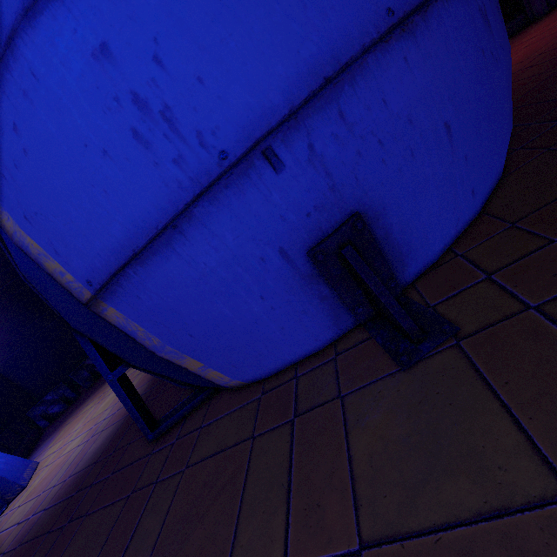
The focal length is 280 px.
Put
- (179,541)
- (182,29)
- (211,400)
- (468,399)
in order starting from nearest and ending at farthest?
(468,399), (182,29), (179,541), (211,400)

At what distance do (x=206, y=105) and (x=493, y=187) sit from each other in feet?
9.37

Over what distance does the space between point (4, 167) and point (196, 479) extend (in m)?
2.93

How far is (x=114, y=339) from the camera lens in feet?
9.25

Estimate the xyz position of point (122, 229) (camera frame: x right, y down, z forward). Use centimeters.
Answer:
(-110, -35, 196)

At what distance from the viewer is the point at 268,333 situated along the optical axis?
243cm

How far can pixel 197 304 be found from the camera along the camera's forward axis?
2211 mm

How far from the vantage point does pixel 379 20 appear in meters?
1.75

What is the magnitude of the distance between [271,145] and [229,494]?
248cm

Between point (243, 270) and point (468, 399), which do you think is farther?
point (243, 270)

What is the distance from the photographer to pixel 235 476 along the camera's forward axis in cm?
217

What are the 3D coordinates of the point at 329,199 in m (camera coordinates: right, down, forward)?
(0.35, -0.54, 1.92)

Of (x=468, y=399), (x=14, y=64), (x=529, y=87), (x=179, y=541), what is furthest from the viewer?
(x=529, y=87)

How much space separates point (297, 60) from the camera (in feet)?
5.50

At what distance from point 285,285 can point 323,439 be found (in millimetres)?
1100

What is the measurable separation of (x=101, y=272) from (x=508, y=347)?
2.75 m

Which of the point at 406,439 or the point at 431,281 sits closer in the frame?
the point at 406,439

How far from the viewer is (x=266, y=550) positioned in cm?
157

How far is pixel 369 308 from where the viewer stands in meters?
2.43

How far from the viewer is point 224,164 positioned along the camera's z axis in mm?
1760

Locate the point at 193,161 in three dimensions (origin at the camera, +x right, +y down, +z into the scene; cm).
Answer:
(-54, -74, 176)

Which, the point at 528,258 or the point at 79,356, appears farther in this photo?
the point at 79,356

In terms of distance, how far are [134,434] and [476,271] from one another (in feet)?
16.0
